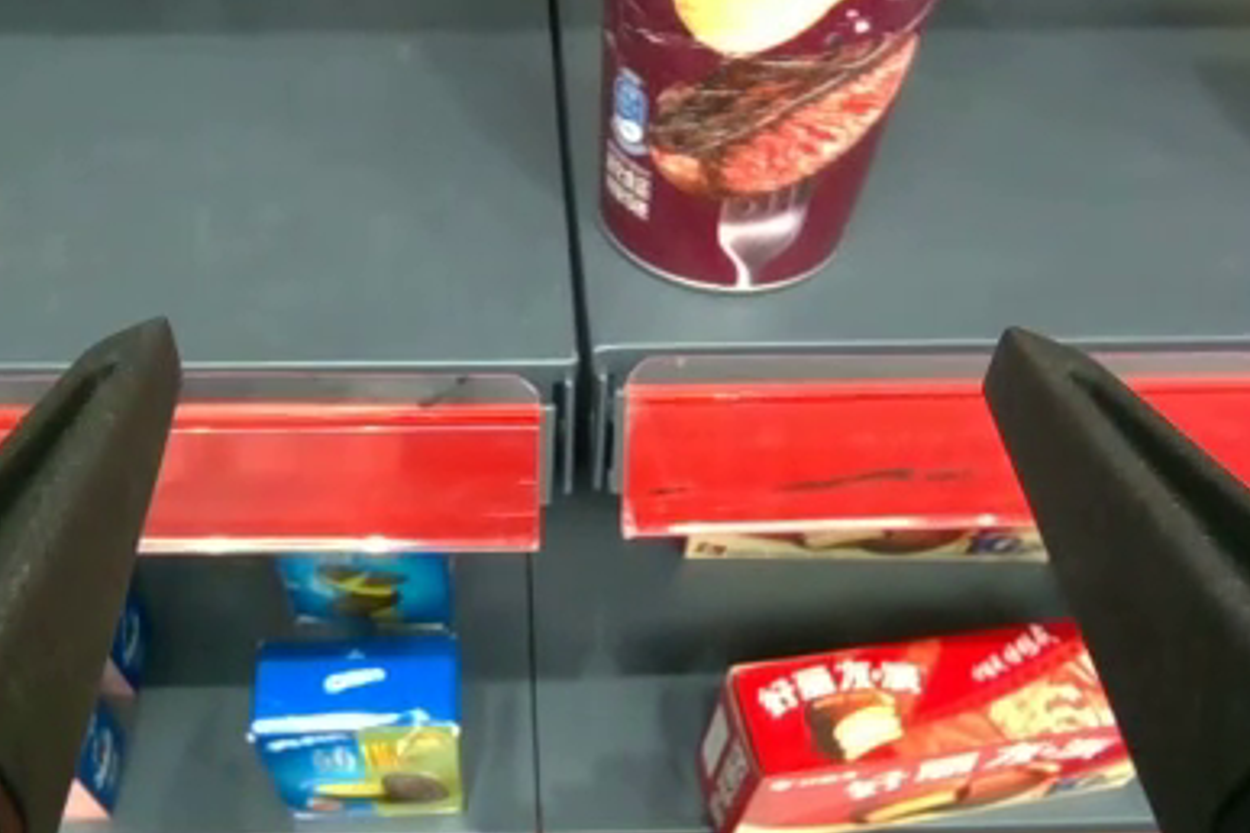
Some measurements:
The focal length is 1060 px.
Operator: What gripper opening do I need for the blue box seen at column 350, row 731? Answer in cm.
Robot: That'd be about 9.1 cm.
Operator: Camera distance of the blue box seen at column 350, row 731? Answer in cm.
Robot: 45.6 cm.
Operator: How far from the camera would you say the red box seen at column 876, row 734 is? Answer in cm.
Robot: 47.4 cm.
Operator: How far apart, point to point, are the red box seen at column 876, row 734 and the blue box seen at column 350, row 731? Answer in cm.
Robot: 23.5 cm
